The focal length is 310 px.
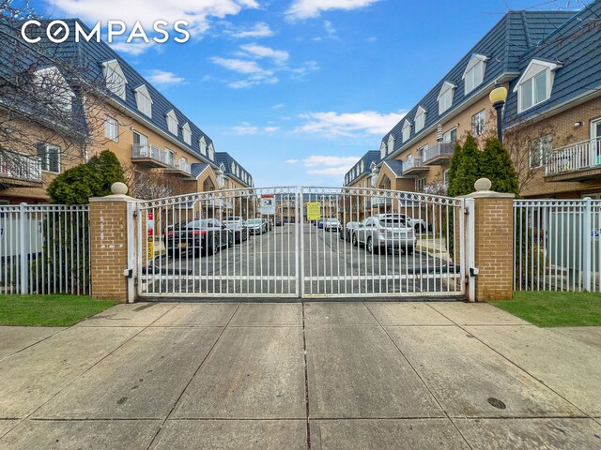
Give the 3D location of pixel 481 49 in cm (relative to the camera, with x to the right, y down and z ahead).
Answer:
(1245, -1212, 2109)

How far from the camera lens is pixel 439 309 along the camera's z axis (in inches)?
218

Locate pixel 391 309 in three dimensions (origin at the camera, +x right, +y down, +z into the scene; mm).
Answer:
(1637, 1536, 5535)

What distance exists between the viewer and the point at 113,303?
5.85 metres

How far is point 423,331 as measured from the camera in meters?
4.50

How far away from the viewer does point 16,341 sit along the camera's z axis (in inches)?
163

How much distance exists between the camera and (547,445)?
2.29 metres

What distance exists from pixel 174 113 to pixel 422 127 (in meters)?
24.2

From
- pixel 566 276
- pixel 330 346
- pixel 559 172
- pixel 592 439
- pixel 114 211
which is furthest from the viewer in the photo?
pixel 559 172

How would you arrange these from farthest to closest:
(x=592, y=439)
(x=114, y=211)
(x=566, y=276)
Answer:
(x=566, y=276)
(x=114, y=211)
(x=592, y=439)

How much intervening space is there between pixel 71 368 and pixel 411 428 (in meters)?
3.58

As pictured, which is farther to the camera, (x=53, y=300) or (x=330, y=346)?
(x=53, y=300)

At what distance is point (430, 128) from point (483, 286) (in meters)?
24.4

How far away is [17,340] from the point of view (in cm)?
417

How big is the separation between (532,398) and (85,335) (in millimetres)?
5457

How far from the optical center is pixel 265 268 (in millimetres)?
9914

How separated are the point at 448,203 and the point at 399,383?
13.7 feet

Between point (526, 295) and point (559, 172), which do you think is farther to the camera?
point (559, 172)

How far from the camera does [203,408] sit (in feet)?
8.93

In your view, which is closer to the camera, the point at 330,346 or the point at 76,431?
the point at 76,431

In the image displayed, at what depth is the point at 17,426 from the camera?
8.25 ft

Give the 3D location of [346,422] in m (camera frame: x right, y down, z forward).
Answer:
(0.39, 1.64, 2.54)

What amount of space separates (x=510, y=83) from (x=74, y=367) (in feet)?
76.2
